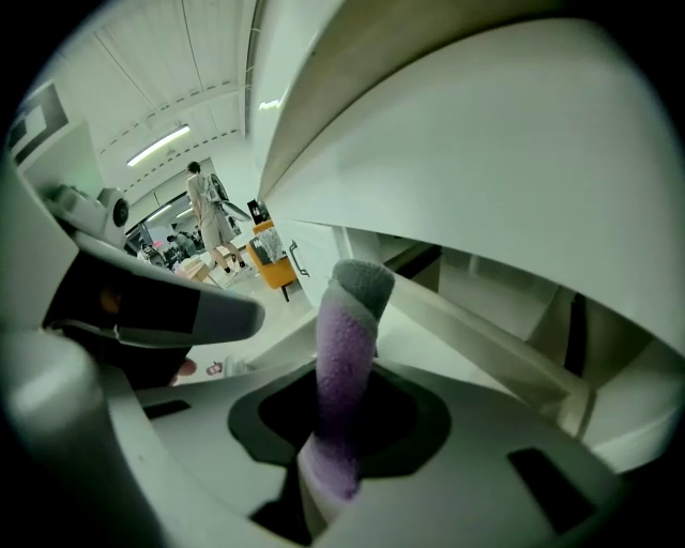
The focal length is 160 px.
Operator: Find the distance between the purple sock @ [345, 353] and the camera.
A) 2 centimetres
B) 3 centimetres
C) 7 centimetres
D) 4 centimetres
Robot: C)
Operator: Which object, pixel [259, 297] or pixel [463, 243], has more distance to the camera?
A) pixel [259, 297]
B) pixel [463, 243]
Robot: A)
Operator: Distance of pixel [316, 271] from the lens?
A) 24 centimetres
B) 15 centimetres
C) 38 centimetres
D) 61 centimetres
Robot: C)
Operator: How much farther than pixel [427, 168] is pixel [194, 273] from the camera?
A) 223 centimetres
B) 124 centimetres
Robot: B)
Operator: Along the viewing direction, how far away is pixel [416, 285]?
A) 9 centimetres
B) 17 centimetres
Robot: B)
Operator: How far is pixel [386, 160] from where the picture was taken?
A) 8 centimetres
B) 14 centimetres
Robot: A)
